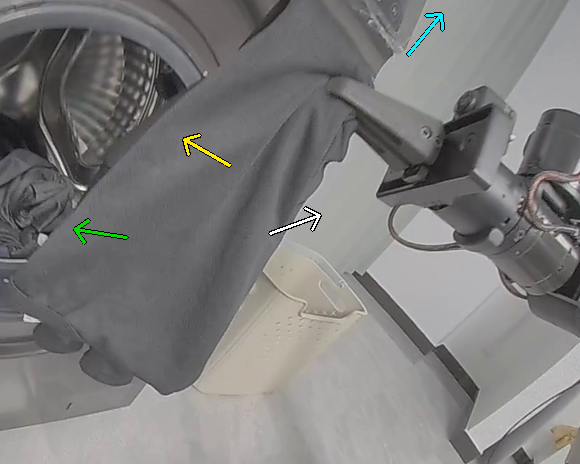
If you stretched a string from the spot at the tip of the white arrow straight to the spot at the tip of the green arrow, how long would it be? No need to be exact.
~1707 millimeters
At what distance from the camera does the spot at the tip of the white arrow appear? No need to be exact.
It's roughly 1880 millimeters from the lens.
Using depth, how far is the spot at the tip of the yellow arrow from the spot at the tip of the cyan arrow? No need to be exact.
That's roughly 1560 millimeters.
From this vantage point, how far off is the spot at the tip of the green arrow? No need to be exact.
About 194 millimeters from the camera.
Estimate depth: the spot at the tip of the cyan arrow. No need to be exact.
Close to 1398 millimeters.
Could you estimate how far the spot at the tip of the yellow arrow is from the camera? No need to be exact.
About 201 millimeters from the camera.
